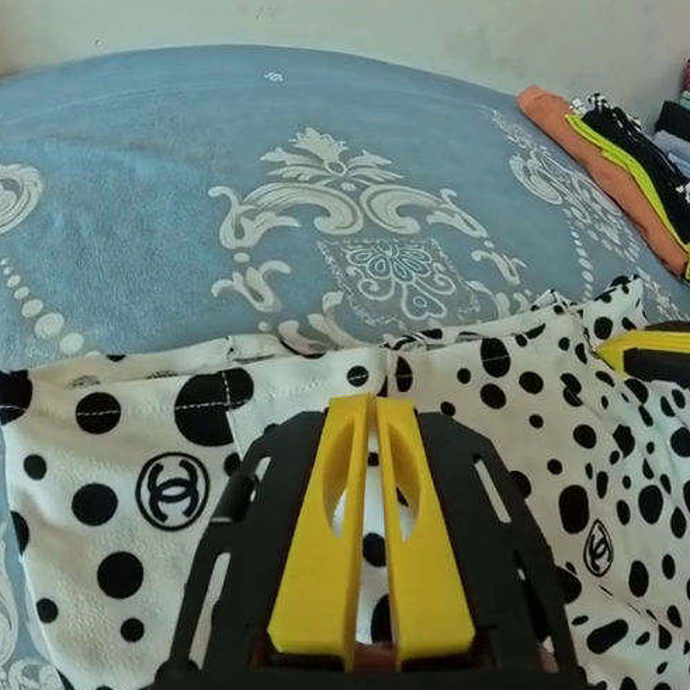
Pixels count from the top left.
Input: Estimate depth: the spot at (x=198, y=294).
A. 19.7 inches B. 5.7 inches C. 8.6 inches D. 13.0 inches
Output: D. 13.0 inches
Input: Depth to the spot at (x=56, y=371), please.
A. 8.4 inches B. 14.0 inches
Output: A. 8.4 inches
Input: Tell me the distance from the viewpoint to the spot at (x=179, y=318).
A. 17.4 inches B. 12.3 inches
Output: B. 12.3 inches
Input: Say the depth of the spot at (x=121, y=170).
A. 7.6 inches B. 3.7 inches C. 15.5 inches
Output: C. 15.5 inches
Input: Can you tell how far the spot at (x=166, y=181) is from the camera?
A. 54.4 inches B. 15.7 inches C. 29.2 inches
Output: B. 15.7 inches
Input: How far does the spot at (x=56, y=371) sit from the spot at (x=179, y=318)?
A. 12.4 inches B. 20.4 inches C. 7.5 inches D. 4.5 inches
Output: D. 4.5 inches
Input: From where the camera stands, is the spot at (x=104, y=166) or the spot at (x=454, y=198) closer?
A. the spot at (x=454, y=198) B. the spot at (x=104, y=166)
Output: B. the spot at (x=104, y=166)
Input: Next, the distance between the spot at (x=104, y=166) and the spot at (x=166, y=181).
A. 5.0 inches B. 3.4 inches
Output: B. 3.4 inches
